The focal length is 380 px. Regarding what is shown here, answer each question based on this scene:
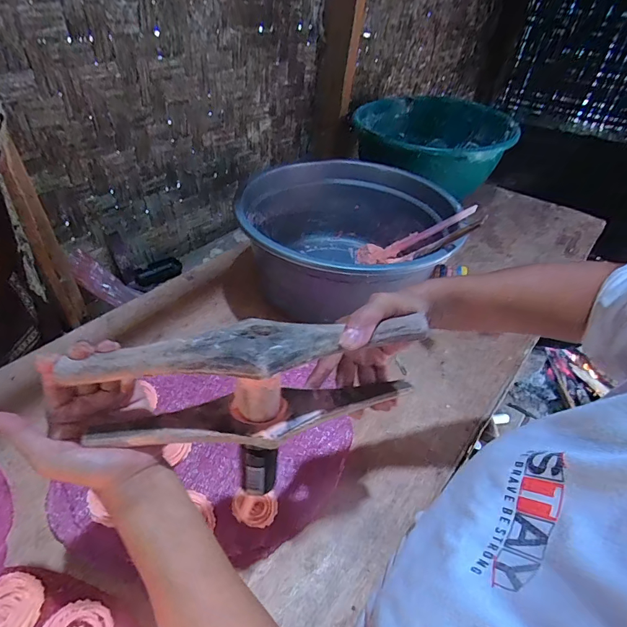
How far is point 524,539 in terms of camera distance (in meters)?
0.250

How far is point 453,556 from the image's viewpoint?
0.265 m

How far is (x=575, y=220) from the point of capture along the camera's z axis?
3.328 ft

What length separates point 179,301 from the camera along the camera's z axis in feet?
2.417

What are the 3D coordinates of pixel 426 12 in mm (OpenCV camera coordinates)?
(332, -894, 1262)

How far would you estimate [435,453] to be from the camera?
535 millimetres

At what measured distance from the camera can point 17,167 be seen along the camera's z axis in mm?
566

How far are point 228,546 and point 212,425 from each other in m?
0.200

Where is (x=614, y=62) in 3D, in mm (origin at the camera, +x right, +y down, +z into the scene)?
(1050, -868, 1500)

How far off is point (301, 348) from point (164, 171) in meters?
0.739

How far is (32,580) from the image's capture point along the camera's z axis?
367 mm

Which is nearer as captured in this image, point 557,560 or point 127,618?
point 557,560

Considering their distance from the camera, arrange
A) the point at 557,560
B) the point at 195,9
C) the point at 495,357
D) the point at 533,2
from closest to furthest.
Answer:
the point at 557,560
the point at 495,357
the point at 195,9
the point at 533,2

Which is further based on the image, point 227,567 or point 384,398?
point 384,398

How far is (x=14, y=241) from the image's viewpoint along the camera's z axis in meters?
0.544

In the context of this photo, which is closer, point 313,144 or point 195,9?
point 195,9

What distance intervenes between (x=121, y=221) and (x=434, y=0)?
1.149 meters

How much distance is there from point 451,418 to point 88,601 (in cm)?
51.4

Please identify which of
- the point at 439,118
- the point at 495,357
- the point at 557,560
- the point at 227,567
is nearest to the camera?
the point at 557,560

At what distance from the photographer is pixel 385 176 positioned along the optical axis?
0.840 meters

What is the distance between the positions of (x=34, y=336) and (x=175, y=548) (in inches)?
19.44

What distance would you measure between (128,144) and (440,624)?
2.902 feet

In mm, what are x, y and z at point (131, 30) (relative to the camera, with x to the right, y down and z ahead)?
(-321, -486, 692)
